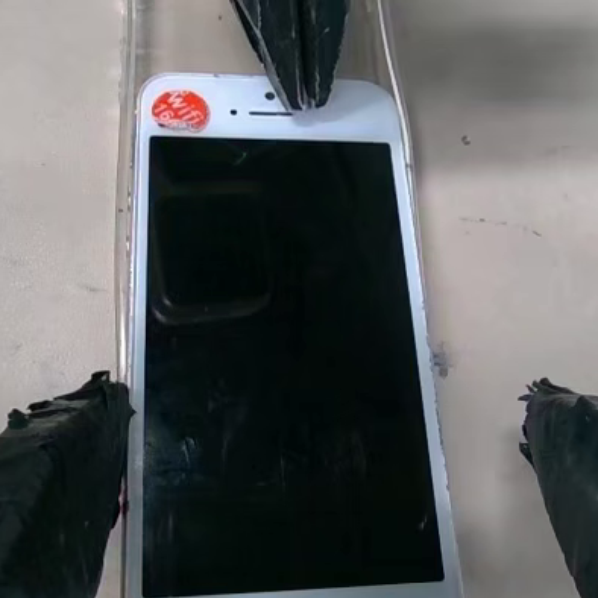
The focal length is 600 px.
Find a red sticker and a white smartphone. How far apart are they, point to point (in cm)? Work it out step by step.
Red sticker: at (176, 110), depth ≈ 12.4 cm
White smartphone: at (292, 560), depth ≈ 10.0 cm
Offset across the image ≈ 8.9 cm
Depth offset = 12.4 - 10.0 = 2.4 cm
Straight-line distance = √(offset across the image² + depth offset²) = √(8.9² + 2.4²) = 9.2 cm
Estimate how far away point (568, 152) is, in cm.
14.3
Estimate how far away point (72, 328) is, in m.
0.116
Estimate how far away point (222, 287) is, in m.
0.114
